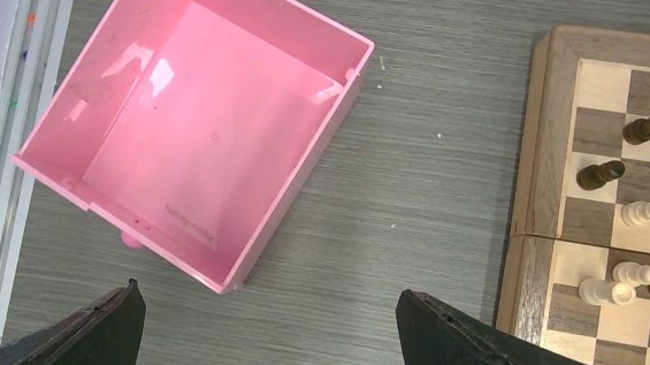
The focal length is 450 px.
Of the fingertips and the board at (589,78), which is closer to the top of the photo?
the board at (589,78)
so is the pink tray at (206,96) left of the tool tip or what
yes
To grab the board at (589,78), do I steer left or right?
right
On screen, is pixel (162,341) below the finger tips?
yes
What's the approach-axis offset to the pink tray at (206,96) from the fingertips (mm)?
213 millimetres
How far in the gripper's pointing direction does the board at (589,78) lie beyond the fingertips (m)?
0.185 metres
